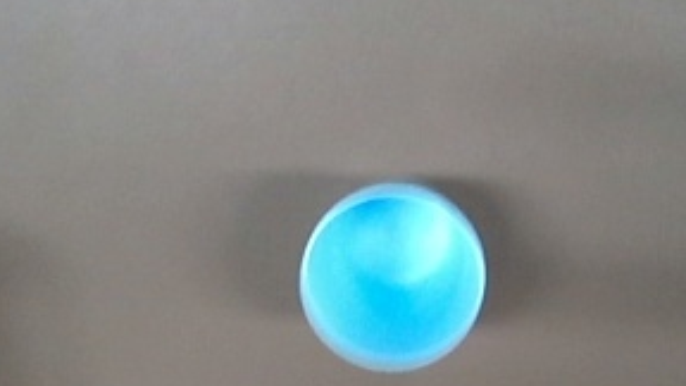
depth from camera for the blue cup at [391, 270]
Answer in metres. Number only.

0.465

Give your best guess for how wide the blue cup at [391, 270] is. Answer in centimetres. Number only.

8.5

